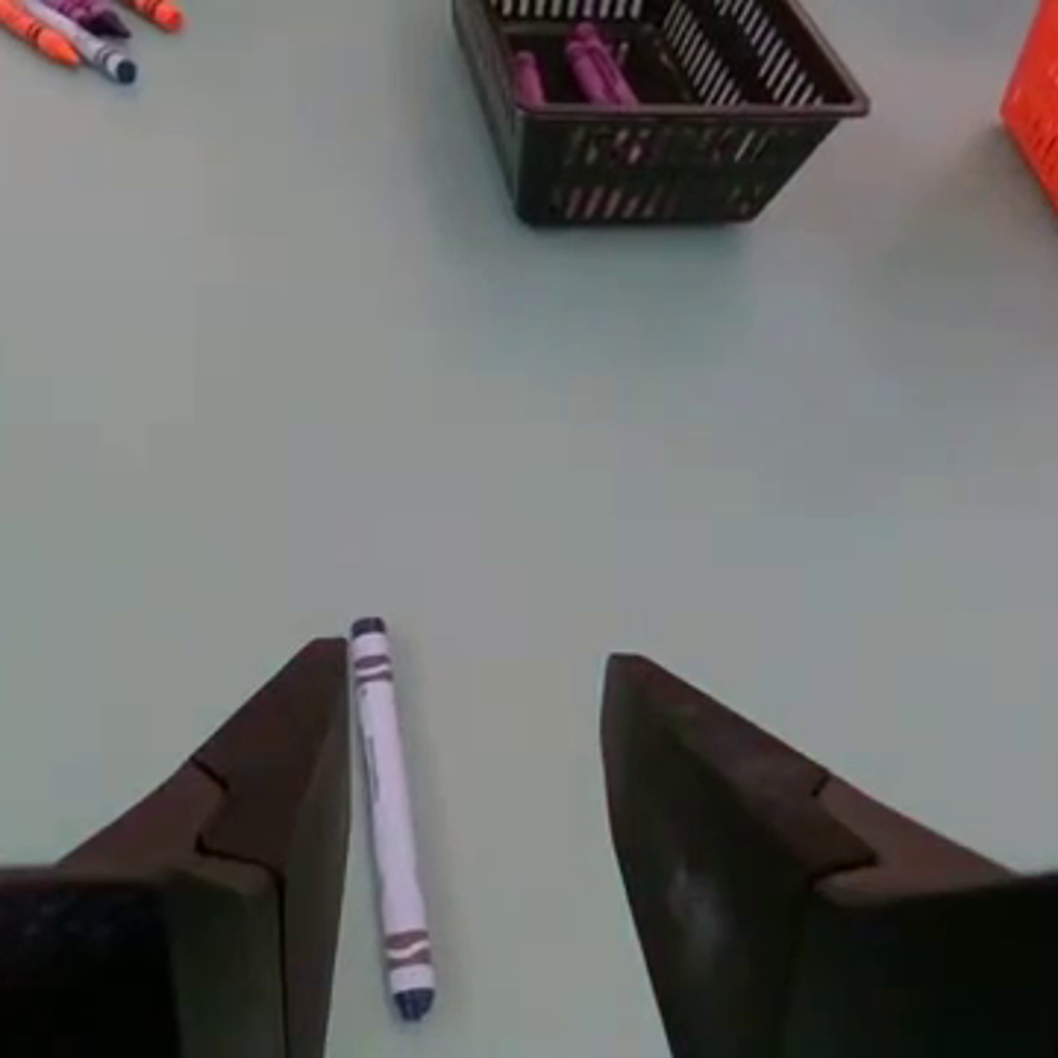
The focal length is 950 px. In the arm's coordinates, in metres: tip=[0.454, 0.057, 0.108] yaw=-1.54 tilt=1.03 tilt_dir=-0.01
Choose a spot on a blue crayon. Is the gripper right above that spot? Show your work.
Blue crayon: at (386, 809)
Spot straight below the gripper: (418, 920)
Error right in the picture ≈ -0.006 m
Error up in the picture ≈ 0.021 m
Picture right, in the arm's axes = (cos(yaw), sin(yaw)) = (cos(-1.54), sin(-1.54)) = (0.031, -1.000)
Picture up, in the arm's axes = (-sin(yaw), cos(yaw)) = (1.000, 0.031)
Move = error right × picture right + error up × picture up = -0.006 × (0.031, -1.000) + 0.021 × (1.000, 0.031) = (0.021, 0.007) m
New position = tip + move = (0.454, 0.057) + (0.021, 0.007) = (0.475, 0.064) m
Distance to move = √(0.021² + 0.007²) = 0.022 m
Lined up (within 0.02 m)? 0.022 ≥ 0.02, so no
